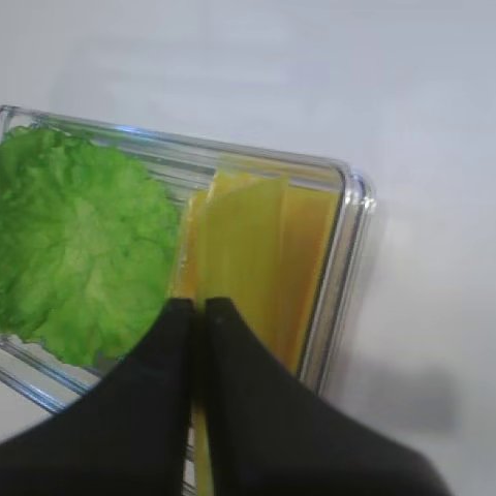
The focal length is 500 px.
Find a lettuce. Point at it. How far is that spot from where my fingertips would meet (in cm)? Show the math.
Where the fingertips would meet: pixel (199, 371), depth ≈ 11.9 cm
Lettuce: pixel (51, 240), depth ≈ 27.9 cm
Ahead = object depth - fingertip depth = 27.9 - 11.9 = 16.0 cm
Right of the fingertips ≈ -8.2 cm
Down from the fingertips ≈ -2.9 cm
Straight-line distance = sqrt(ahead^2 + right^2 + down^2) = sqrt(16.0^2 + (-8.2)^2 + (-2.9)^2) = 18.2 cm
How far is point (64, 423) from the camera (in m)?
0.065
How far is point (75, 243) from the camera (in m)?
0.278
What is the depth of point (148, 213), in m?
0.258
